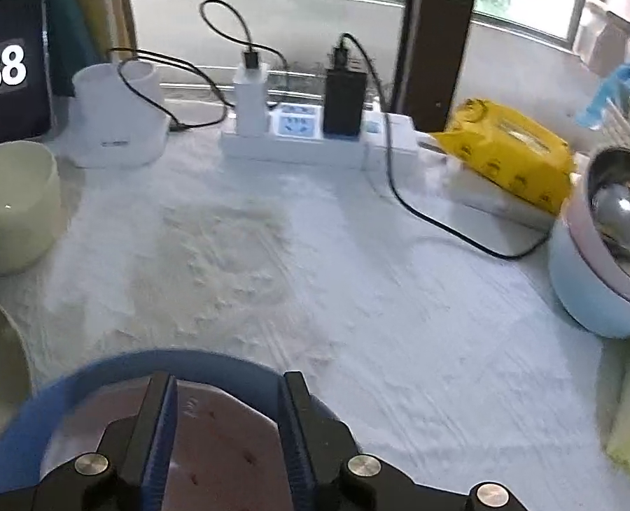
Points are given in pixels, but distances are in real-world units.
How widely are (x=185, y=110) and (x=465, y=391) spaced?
1.254 feet

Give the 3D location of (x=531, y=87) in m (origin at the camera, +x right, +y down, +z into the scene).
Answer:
(0.996, -0.734, 1.644)

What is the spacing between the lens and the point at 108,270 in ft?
0.96

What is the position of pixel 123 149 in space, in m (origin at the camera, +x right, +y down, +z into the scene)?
(-0.181, -0.105, 0.377)

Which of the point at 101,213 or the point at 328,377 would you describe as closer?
the point at 328,377

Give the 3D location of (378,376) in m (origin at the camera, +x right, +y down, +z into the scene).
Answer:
(0.042, 0.075, 0.264)

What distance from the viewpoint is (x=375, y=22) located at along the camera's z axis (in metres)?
1.64

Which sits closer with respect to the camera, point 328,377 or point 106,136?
point 328,377

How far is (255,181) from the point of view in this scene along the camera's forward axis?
0.38 meters

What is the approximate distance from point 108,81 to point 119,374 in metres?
0.31

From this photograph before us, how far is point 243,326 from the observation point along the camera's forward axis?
0.28m

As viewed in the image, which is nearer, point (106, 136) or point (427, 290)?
point (427, 290)

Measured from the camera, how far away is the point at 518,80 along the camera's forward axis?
1.63 meters

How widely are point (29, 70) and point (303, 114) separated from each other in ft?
0.96

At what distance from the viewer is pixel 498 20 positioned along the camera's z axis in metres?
1.63

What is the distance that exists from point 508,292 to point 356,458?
27.8cm

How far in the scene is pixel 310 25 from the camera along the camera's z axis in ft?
5.47

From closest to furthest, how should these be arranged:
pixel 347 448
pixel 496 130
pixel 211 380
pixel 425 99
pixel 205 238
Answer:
pixel 347 448 < pixel 211 380 < pixel 205 238 < pixel 496 130 < pixel 425 99

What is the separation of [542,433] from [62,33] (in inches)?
21.98

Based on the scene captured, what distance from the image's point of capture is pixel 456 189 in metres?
0.37

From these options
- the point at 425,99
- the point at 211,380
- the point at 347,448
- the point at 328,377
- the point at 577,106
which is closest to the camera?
the point at 347,448

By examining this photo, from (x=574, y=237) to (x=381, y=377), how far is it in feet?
0.55

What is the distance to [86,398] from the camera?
0.486 ft
